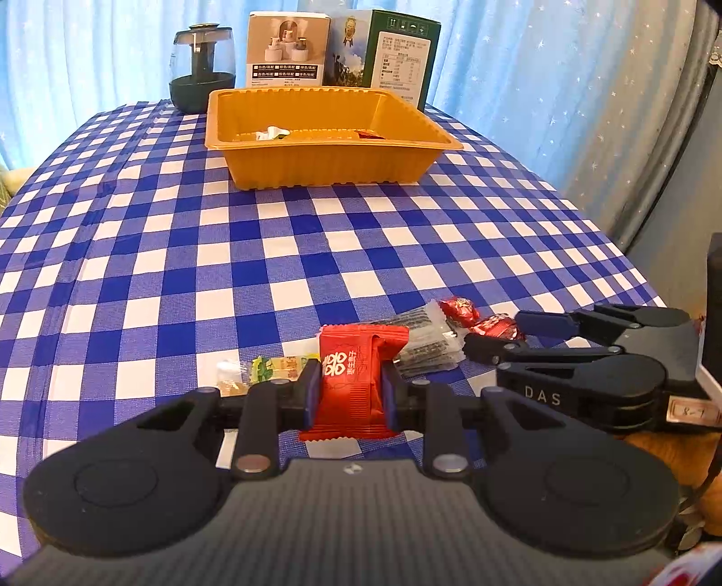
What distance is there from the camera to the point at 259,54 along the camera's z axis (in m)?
0.444

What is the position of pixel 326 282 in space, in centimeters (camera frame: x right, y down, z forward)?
(-2.0, -0.2, 25.7)

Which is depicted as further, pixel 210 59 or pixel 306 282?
pixel 210 59

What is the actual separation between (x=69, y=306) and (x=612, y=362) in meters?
0.357

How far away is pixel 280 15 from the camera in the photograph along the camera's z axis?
404 millimetres

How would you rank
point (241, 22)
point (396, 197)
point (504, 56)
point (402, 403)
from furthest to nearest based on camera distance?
point (504, 56) → point (241, 22) → point (396, 197) → point (402, 403)

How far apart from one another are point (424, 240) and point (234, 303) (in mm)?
183

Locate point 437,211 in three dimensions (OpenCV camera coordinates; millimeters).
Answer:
(93, -81, 356)

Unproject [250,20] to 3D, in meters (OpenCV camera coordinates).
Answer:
(-0.163, -0.425, 0.397)

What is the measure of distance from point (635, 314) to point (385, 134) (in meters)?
0.412

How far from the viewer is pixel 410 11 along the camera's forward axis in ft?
1.948

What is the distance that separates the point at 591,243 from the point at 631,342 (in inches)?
12.35

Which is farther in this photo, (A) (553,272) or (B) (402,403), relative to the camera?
(A) (553,272)

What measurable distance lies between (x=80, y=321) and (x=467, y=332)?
285 mm

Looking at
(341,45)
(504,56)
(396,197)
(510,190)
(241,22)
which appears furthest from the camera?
(504,56)

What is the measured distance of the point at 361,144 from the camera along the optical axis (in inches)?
12.00

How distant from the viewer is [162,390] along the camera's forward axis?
0.567 ft

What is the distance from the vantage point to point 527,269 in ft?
1.017

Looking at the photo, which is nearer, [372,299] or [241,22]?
[372,299]

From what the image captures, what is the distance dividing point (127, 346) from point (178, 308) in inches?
1.90

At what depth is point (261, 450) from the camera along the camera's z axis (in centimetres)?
6.4

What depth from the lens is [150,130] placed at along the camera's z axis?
0.432 metres

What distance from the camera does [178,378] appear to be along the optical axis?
0.594ft
